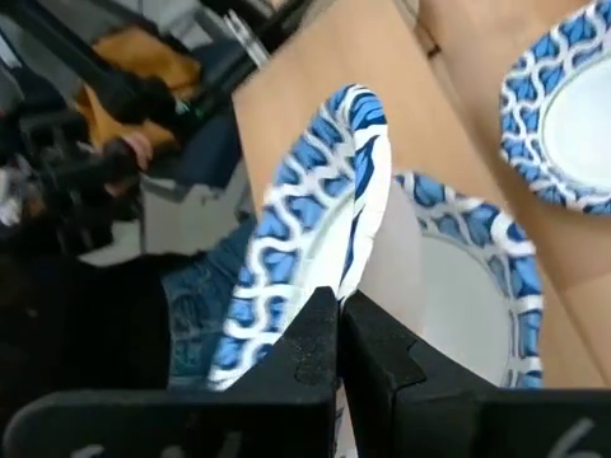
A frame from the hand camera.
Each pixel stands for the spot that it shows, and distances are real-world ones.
| point-to-point distance the spot at [395, 107]–the spot at [427, 79] | 30 mm. |
| the spot at [527, 144] observed depth | 365 mm. |
| the spot at [427, 79] depth (from camera) | 305 mm. |
| distance the spot at [527, 144] to the spot at [38, 116] | 508 mm. |
| closer one (the spot at [38, 116], the spot at [508, 181]) | The spot at [508, 181]. |
